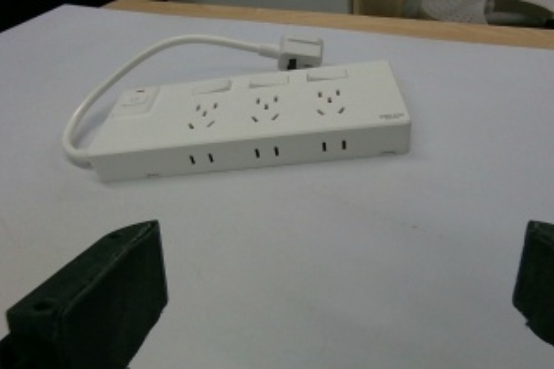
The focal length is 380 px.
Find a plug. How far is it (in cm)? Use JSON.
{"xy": [300, 47], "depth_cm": 30.5}
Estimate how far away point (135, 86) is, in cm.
36.1
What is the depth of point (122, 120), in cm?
27.0
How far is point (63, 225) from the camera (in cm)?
23.7
